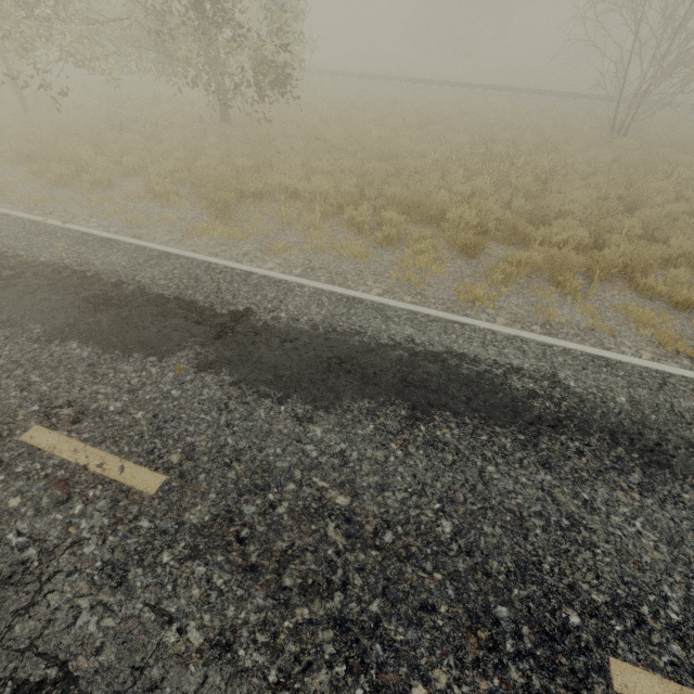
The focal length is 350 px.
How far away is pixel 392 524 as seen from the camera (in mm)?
2826

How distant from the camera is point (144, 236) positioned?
267 inches

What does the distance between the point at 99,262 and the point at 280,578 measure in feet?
18.5

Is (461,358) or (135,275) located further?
(135,275)

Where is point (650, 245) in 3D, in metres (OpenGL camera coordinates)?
(6.36, 2.13, -7.28)

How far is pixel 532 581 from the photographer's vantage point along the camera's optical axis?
2.58 m

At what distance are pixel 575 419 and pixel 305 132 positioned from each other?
45.2 ft

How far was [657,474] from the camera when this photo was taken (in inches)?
130

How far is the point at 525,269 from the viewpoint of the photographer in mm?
6383

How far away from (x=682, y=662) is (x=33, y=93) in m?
24.2

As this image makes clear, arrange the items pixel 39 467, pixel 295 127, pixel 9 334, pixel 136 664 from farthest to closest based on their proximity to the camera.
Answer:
pixel 295 127 → pixel 9 334 → pixel 39 467 → pixel 136 664

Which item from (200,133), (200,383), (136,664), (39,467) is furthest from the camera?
(200,133)

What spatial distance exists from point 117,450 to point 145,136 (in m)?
12.6

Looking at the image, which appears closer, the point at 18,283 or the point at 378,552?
the point at 378,552

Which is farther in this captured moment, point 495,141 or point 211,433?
point 495,141

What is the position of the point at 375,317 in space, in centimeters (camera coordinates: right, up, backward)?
(41, 43, -501)

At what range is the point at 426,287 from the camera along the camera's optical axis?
6.01 metres

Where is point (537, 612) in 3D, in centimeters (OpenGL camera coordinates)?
(134, -186, -244)

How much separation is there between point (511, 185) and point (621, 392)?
25.2 feet

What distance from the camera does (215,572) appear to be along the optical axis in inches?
99.2

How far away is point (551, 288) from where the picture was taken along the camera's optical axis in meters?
6.07

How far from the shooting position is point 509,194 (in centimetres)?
952

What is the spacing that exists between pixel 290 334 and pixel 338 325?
0.68m
